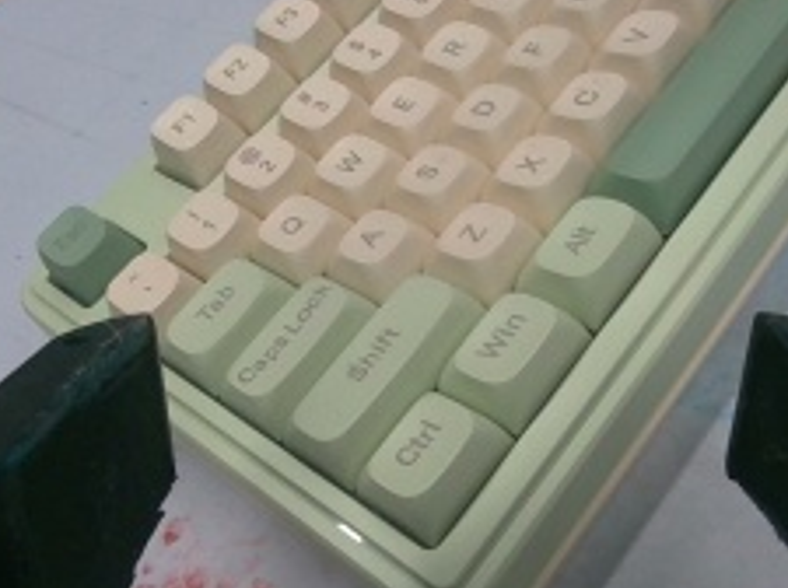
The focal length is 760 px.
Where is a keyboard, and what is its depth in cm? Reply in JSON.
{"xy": [443, 229], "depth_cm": 14.9}
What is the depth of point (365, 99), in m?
0.174
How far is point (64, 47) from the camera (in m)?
0.314
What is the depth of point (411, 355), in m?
0.132
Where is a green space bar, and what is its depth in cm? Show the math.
Pixel: (684, 138)
Endpoints: (683, 63), (754, 115)
Span in pixels = √((754 − 683)² + (115 − 63)²) = 88 px
True span ≈ 1.7 cm
Depth = focal length × true span ÷ span in pixels = 760 × 1.7 ÷ 88 = 14.7 cm
